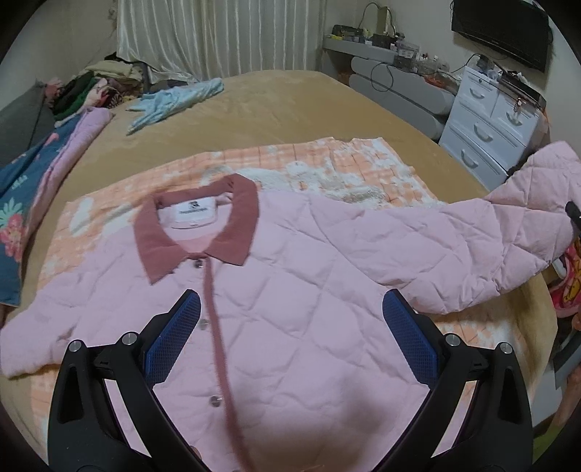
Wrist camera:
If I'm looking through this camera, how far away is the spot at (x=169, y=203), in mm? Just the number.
398
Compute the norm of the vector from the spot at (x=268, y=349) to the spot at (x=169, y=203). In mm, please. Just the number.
331
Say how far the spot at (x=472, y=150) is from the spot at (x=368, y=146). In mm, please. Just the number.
945
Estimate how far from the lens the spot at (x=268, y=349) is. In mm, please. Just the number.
237
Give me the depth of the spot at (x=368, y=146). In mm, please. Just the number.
559
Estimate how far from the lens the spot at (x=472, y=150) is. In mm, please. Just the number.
909
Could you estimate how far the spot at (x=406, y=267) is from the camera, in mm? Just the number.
285
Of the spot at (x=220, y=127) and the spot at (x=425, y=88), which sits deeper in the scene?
spot at (x=425, y=88)
